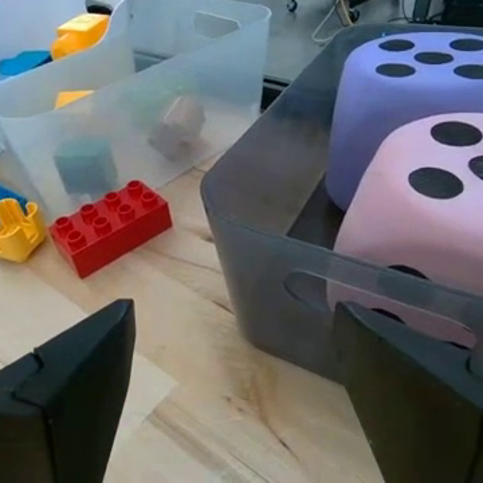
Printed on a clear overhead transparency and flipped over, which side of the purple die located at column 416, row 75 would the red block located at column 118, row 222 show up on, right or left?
right
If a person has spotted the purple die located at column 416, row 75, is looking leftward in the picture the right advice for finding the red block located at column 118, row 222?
yes
